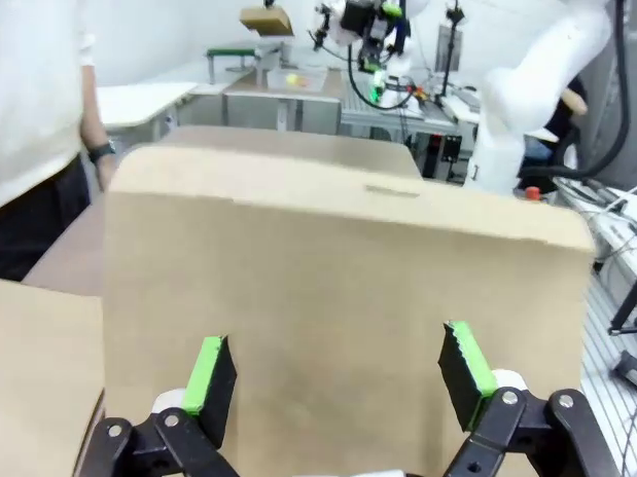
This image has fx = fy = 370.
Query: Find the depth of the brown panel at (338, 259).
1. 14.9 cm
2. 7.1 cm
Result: 1. 14.9 cm
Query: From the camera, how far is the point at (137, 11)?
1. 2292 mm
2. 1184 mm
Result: 1. 2292 mm
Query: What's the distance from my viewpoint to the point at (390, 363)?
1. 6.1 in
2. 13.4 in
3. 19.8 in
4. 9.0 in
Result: 1. 6.1 in
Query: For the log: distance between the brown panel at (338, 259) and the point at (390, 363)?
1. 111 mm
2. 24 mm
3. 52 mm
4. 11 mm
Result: 3. 52 mm
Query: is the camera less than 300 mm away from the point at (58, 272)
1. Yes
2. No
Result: 2. No
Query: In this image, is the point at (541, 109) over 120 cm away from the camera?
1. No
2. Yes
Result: 1. No
